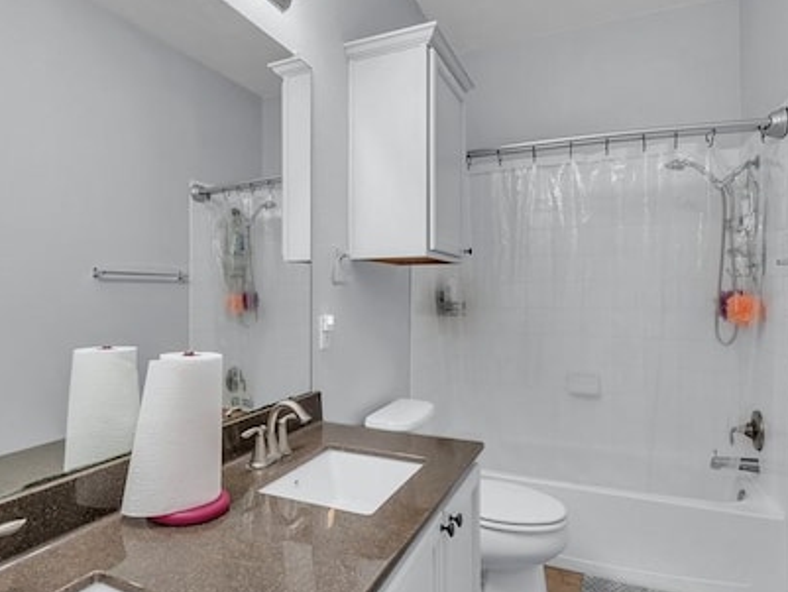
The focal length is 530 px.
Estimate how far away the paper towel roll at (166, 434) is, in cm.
97.7
